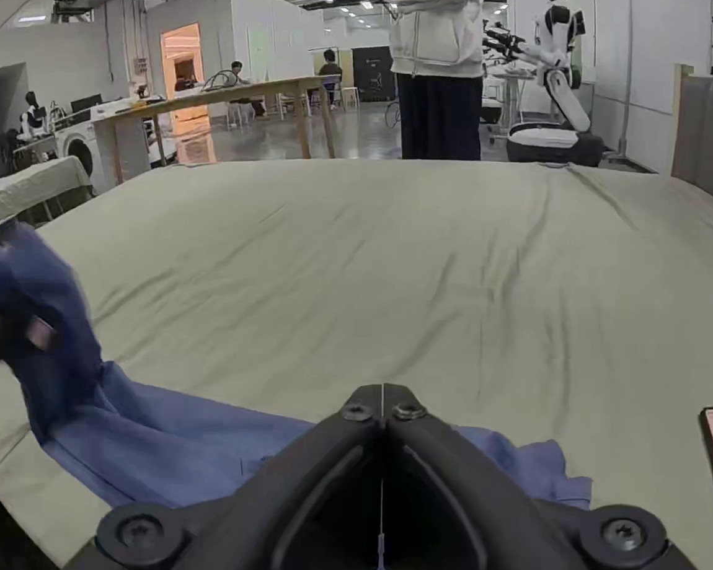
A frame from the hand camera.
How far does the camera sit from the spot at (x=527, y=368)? 317mm
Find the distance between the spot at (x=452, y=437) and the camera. 82mm
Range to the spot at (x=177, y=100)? 1813mm
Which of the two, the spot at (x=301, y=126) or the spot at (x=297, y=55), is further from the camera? The spot at (x=297, y=55)
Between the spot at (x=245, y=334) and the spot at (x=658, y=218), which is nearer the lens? The spot at (x=245, y=334)
